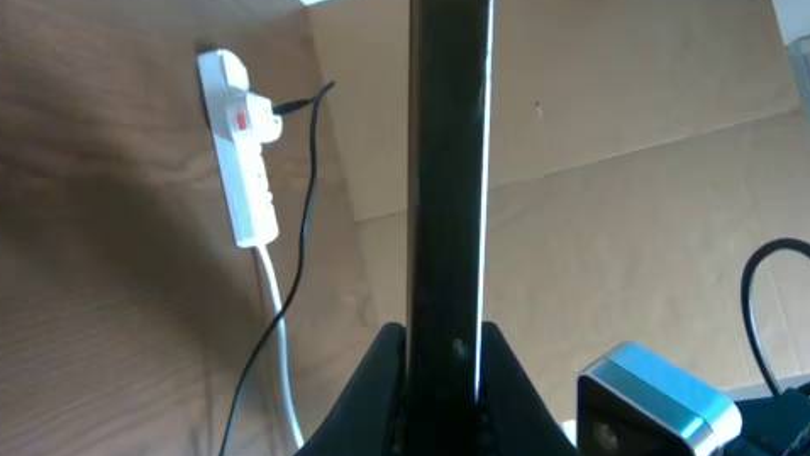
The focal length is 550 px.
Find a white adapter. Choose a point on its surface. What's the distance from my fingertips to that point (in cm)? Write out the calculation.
Where the fingertips would meet: at (434, 353), depth ≈ 9.5 cm
White adapter: at (244, 124), depth ≈ 53.9 cm
Ahead = object depth - fingertip depth = 53.9 - 9.5 = 44.4 cm
Right of the fingertips ≈ -19.0 cm
Down from the fingertips ≈ -6.7 cm
Distance = sqrt(ahead^2 + right^2 + down^2) = sqrt(44.4^2 + (-19.0)^2 + (-6.7)^2) = 48.8 cm
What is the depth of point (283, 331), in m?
0.596
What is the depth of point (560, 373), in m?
0.907
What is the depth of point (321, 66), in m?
1.015
